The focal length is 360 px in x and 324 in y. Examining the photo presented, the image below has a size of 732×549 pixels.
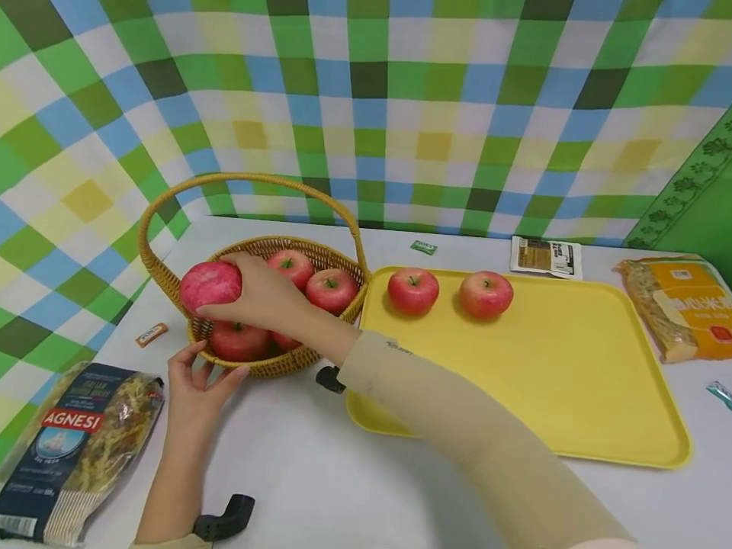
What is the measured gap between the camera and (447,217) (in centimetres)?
70.1

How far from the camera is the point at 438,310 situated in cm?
58.6

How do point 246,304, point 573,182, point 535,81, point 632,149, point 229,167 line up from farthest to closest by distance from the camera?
point 229,167 → point 573,182 → point 632,149 → point 535,81 → point 246,304

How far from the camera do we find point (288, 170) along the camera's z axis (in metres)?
0.667

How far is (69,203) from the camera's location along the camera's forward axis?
0.513 m

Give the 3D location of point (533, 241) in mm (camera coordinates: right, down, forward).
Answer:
(320, -70, 676)

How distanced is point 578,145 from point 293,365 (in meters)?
0.548

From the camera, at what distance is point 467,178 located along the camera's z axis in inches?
24.23

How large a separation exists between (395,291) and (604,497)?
0.381 m

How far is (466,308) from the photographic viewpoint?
1.791 feet

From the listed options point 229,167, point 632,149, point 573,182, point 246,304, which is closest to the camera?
point 246,304

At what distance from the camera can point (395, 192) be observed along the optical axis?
2.210 feet

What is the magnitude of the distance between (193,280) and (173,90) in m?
0.358

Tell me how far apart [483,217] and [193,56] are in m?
0.554

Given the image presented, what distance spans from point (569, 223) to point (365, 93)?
44.1 centimetres

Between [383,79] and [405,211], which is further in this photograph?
[405,211]

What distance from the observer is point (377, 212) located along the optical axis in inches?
28.50

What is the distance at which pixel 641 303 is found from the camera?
0.580 metres

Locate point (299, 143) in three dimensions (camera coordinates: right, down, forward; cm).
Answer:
(-11.3, -24.9, 61.4)

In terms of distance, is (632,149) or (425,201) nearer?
(632,149)

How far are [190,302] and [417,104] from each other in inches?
17.12

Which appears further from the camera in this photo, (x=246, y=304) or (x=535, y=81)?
(x=535, y=81)

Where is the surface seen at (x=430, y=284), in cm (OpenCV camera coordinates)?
(9.8, 1.8, 54.1)
